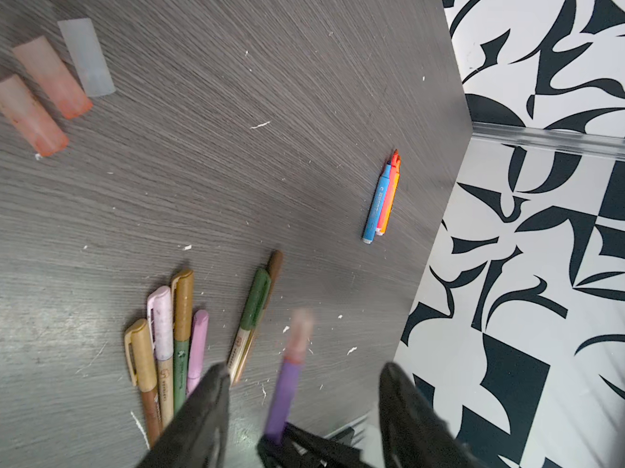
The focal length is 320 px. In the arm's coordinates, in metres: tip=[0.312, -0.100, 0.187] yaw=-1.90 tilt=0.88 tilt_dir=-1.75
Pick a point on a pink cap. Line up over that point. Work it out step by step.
Pink cap: pixel (7, 93)
Where the gripper would land: (89, 225)
Offset right in the picture: about -0.024 m
Offset up in the picture: about 0.075 m
Picture right, in the arm's axes = (cos(yaw), sin(yaw)) = (cos(-1.90), sin(-1.90)) = (-0.323, -0.946)
Picture up, in the arm's axes = (-sin(yaw), cos(yaw)) = (0.946, -0.323)
Move = offset right * picture right + offset up * picture up = -0.024 * (-0.323, -0.946) + 0.075 * (0.946, -0.323) = (0.079, -0.002) m
Goal = tip + move = (0.312, -0.100) + (0.079, -0.002) = (0.391, -0.102) m
Distance to move = sqrt(0.079^2 + (-0.002)^2) = 0.079 m
Lined up to begin with (within 0.02 m)? 0.079 >= 0.02, so no
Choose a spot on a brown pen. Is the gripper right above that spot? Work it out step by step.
Brown pen: pixel (140, 362)
Where the gripper would land: (89, 225)
Offset right in the picture: about 0.011 m
Offset up in the picture: about -0.106 m
Picture right, in the arm's axes = (cos(yaw), sin(yaw)) = (cos(-1.90), sin(-1.90)) = (-0.323, -0.946)
Picture up, in the arm's axes = (-sin(yaw), cos(yaw)) = (0.946, -0.323)
Move = offset right * picture right + offset up * picture up = 0.011 * (-0.323, -0.946) + (-0.106) * (0.946, -0.323) = (-0.104, 0.024) m
Goal = tip + move = (0.312, -0.100) + (-0.104, 0.024) = (0.208, -0.076) m
Distance to move = sqrt((-0.104)^2 + 0.024^2) = 0.107 m
Lined up (within 0.02 m)? 0.107 >= 0.02, so no
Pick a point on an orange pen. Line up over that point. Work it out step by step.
Orange pen: pixel (396, 158)
Where the gripper would land: (89, 225)
Offset right in the picture: about 0.416 m
Offset up in the picture: about -0.028 m (measured in the arm's xy plane; from this camera angle, the point appears above the landing spot)
Picture right, in the arm's axes = (cos(yaw), sin(yaw)) = (cos(-1.90), sin(-1.90)) = (-0.323, -0.946)
Picture up, in the arm's axes = (-sin(yaw), cos(yaw)) = (0.946, -0.323)
Move = offset right * picture right + offset up * picture up = 0.416 * (-0.323, -0.946) + (-0.028) * (0.946, -0.323) = (-0.161, -0.384) m
Goal = tip + move = (0.312, -0.100) + (-0.161, -0.384) = (0.151, -0.484) m
Distance to move = sqrt((-0.161)^2 + (-0.384)^2) = 0.416 m
Lined up to begin with (within 0.02 m)? 0.416 >= 0.02, so no
